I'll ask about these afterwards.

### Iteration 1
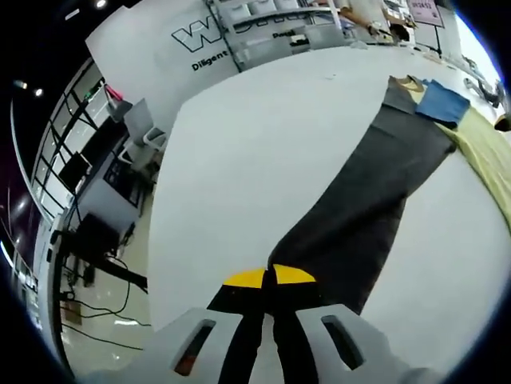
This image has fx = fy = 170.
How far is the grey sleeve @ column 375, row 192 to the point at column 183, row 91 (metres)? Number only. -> 2.58
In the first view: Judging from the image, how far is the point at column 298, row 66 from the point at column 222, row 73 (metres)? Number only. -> 2.06
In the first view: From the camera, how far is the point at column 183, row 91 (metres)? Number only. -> 1.93

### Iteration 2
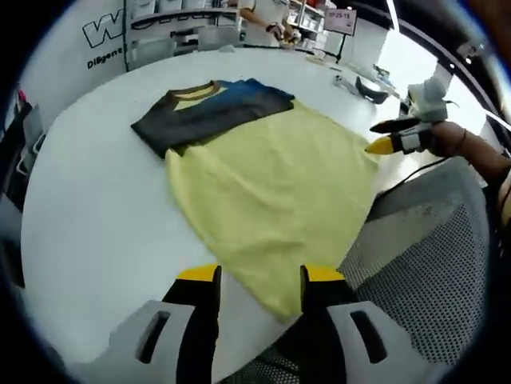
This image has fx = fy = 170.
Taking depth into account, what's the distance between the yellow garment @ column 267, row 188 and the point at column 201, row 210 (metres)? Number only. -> 0.08
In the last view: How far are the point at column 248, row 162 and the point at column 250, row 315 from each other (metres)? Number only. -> 0.18

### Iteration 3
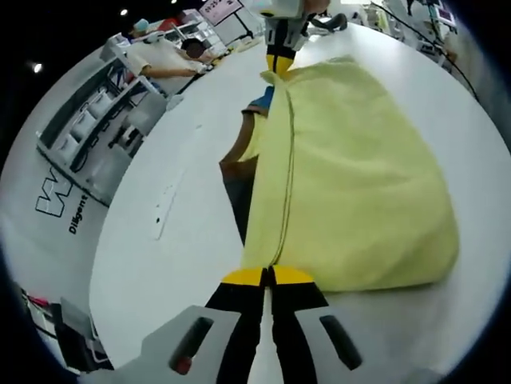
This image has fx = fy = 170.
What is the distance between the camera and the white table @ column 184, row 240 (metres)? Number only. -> 0.19

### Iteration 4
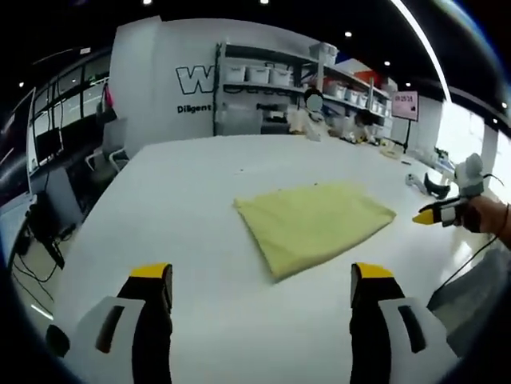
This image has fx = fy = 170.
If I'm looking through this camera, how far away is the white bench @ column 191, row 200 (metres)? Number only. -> 0.38
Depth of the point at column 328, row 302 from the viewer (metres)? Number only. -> 0.18
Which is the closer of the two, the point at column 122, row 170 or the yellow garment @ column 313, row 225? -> yellow garment @ column 313, row 225
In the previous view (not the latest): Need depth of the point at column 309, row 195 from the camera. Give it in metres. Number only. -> 0.14
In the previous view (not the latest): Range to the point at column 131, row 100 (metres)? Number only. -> 1.86
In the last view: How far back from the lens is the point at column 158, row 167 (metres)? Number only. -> 0.55
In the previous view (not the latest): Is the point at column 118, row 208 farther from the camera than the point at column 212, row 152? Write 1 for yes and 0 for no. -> 1
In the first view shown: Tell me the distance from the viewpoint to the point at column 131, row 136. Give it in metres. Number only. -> 1.48
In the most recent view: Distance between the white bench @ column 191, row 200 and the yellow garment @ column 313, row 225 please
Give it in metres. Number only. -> 0.28
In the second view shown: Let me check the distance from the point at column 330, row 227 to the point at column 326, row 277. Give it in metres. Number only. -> 0.11
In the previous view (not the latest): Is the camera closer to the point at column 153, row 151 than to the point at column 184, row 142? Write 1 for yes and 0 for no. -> 0
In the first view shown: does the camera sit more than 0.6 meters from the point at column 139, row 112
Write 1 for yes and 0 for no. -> 1
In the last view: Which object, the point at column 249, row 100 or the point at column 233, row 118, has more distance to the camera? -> point at column 249, row 100
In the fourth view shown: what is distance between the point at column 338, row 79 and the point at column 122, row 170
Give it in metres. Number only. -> 3.77
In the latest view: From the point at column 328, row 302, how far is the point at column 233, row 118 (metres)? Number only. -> 2.06
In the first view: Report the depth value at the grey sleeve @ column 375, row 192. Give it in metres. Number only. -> 0.13
